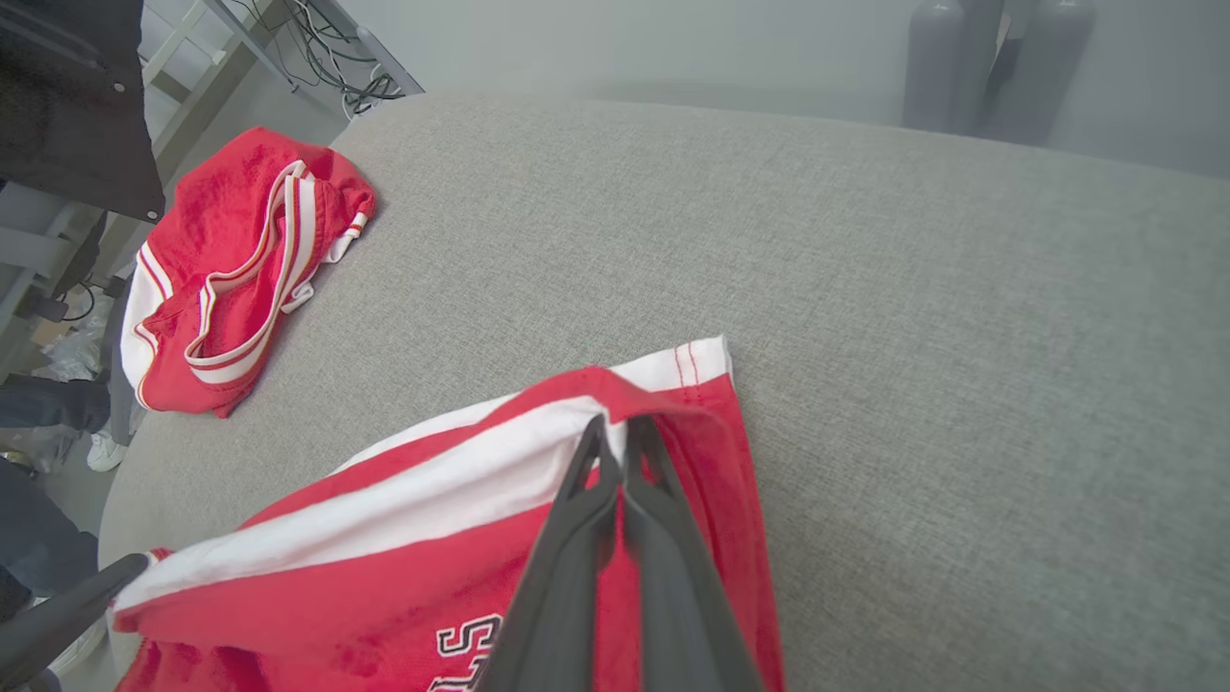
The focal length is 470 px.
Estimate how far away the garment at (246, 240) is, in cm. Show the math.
Actual size ~ 20.6 cm
Edges: (137, 398), (312, 146)
Apparent size = sqrt((312 - 137)**2 + (398 - 146)**2) = 307 px
Depth = focal length * actual size / apparent size = 470 * 20.6 / 307 = 31.5 cm
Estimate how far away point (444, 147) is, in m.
0.29
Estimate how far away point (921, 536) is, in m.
0.11
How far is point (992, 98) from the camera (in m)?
0.35
